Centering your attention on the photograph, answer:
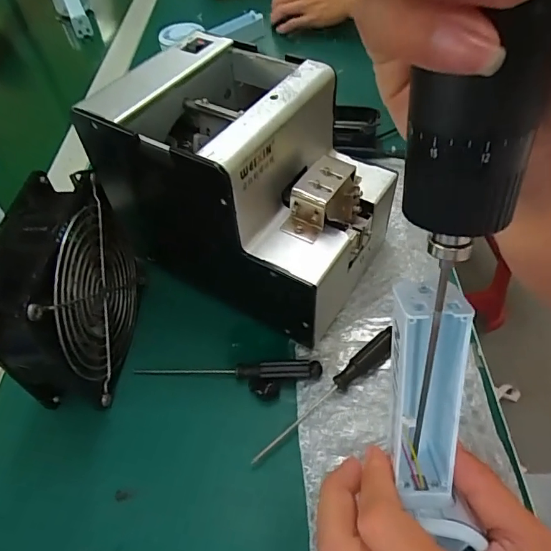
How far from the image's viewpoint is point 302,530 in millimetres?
261

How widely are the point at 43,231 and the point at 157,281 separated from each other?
0.126 meters

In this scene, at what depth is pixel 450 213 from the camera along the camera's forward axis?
0.130 metres

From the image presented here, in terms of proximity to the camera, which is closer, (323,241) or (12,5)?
(323,241)

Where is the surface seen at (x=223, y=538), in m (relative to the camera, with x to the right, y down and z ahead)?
(-0.030, 0.151, 0.260)

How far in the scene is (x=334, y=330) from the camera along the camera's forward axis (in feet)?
1.111

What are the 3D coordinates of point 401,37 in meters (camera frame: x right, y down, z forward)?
(0.029, -0.056, 0.106)

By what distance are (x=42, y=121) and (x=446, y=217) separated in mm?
1540

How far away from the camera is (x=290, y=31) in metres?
0.653

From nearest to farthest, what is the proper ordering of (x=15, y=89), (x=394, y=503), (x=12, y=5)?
1. (x=394, y=503)
2. (x=12, y=5)
3. (x=15, y=89)

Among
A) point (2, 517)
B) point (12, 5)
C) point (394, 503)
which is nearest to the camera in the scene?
point (394, 503)

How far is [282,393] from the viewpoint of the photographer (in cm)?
31.3

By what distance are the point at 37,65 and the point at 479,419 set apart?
4.819 feet

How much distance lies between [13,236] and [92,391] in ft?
0.372

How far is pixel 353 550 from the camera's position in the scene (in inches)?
7.60

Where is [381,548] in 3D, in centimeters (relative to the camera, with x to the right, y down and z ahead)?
(4.2, 10.8, 17.9)

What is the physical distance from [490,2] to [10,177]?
1.606 metres

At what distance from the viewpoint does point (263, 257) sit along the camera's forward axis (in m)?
0.286

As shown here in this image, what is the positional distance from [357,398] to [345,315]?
6.7 centimetres

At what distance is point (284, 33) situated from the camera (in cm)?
65.7

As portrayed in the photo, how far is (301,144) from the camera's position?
1.137ft

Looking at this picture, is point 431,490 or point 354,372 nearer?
point 431,490
